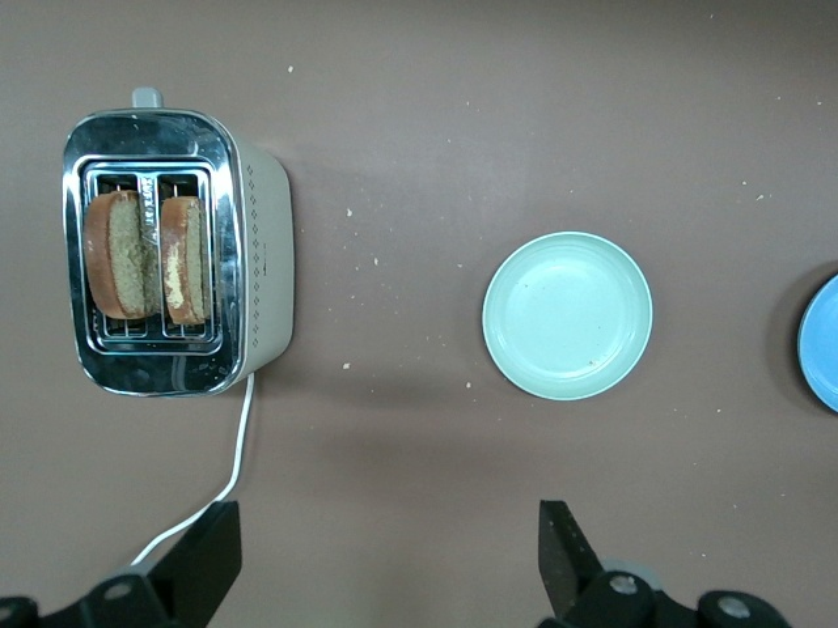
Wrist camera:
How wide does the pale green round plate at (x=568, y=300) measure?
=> 19.6 cm.
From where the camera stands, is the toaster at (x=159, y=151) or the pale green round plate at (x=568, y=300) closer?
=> The toaster.
